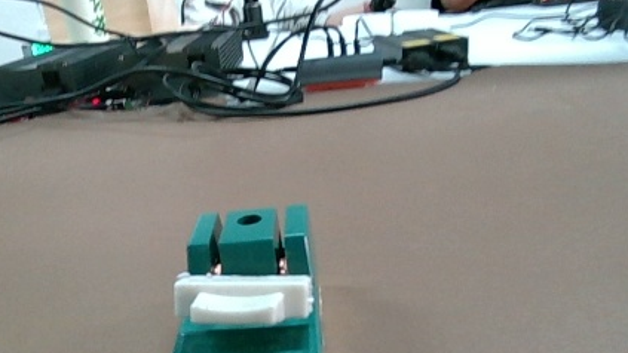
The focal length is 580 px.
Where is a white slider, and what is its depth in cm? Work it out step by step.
Pixel: (265, 300)
Endpoints: (175, 298), (312, 301)
Apparent size = √((312 − 175)² + (301 − 298)²) = 137 px
Physical size ≈ 3.8 cm
Depth = focal length × physical size ÷ apparent size = 580 × 3.8 ÷ 137 = 16.1 cm
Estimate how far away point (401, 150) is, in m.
0.41
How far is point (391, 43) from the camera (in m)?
0.72
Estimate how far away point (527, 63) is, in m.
0.63
